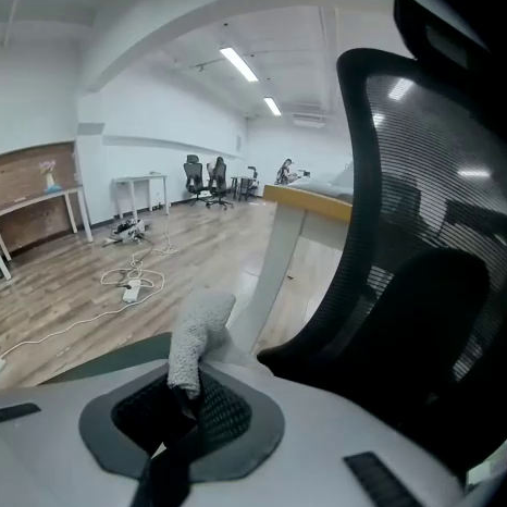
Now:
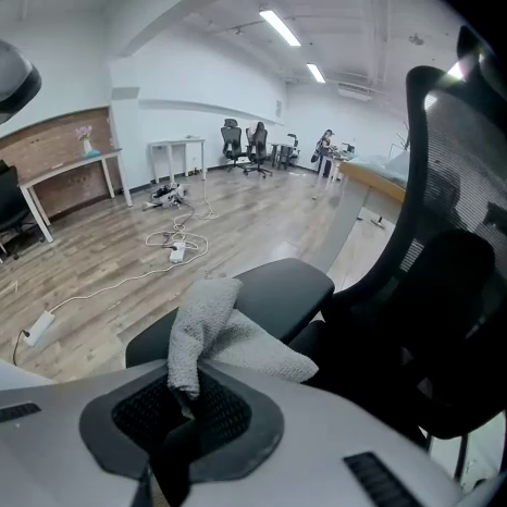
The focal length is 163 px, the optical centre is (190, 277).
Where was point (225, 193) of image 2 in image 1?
[187, 226]
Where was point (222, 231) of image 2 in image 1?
[180, 266]
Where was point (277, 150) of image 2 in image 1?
[238, 183]
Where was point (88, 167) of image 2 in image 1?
[51, 201]
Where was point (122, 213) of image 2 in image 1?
[83, 249]
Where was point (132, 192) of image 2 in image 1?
[93, 227]
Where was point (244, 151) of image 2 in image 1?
[205, 185]
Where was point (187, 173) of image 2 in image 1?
[151, 208]
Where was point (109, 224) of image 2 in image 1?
[68, 261]
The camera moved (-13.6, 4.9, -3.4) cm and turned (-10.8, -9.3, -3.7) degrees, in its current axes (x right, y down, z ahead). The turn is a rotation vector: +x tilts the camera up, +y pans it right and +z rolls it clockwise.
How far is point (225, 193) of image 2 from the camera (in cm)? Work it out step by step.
Same point in image 1: (187, 226)
Lens distortion: too large to triangulate
Depth by eye ≈ 227.0 cm
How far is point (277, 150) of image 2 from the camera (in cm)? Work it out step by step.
Same point in image 1: (238, 183)
Lens distortion: too large to triangulate
Depth by eye ≈ 363.8 cm
